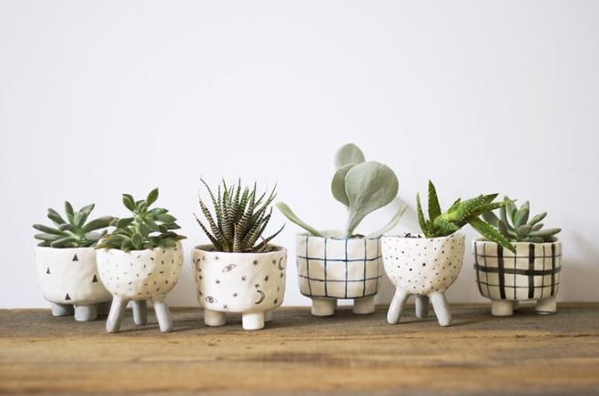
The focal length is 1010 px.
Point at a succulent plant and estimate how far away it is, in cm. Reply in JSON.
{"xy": [357, 190], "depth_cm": 89.4}
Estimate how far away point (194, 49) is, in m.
0.963
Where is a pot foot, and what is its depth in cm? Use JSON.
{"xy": [441, 308], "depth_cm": 86.5}
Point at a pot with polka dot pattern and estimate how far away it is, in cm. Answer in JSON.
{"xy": [422, 272], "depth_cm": 85.0}
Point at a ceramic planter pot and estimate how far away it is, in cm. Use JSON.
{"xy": [239, 284], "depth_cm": 84.2}
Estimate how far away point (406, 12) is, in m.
0.960
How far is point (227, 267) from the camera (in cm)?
84.2
